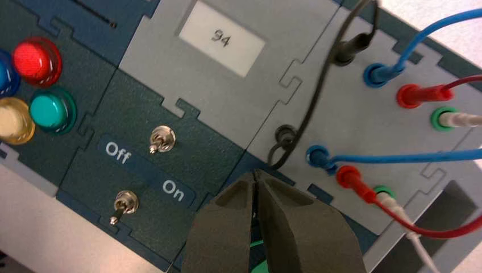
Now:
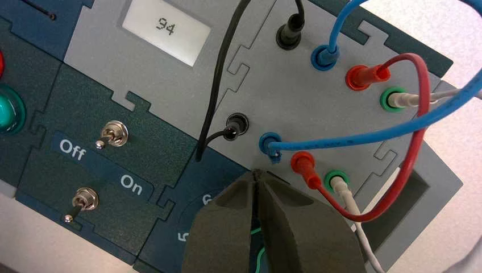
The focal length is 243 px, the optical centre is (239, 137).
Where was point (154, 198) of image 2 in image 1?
[195, 205]
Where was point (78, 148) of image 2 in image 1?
[124, 151]
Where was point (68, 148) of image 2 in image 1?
[114, 151]
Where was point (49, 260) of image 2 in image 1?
[69, 262]
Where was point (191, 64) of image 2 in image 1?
[244, 75]
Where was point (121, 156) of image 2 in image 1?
[166, 161]
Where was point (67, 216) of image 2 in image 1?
[113, 218]
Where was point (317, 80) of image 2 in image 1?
[368, 96]
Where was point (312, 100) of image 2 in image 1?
[362, 116]
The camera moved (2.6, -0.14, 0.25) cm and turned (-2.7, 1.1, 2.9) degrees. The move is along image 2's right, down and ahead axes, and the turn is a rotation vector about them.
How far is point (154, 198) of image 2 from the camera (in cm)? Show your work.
Same point in image 1: (195, 205)
Lens distortion: small
Without the rotation = (195, 205) rotated by (2.7, -1.1, -2.9) degrees = (194, 195)
Shift in x = 194 - 154 = 40 px
Pixels from centre = 194 - 239 = -45 px
Depth = (focal length * move right - pixels from centre * move ahead) / shift = (243 * 2.6 - (-45) * 0.25) / 40 = (631.8 - (-11.25)) / 40 = 643.05 / 40 = 16.1 cm
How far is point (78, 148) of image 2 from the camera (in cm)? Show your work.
Same point in image 1: (124, 151)
Lens distortion: small
Without the rotation = (124, 151) rotated by (2.7, -1.1, -2.9) degrees = (119, 146)
Shift in x = 119 - 78 = 41 px
Pixels from centre = 119 - 239 = -120 px
Depth = (focal length * move right - pixels from centre * move ahead) / shift = (243 * 2.6 - (-120) * 0.25) / 41 = (631.8 - (-30)) / 41 = 661.8 / 41 = 16.1 cm
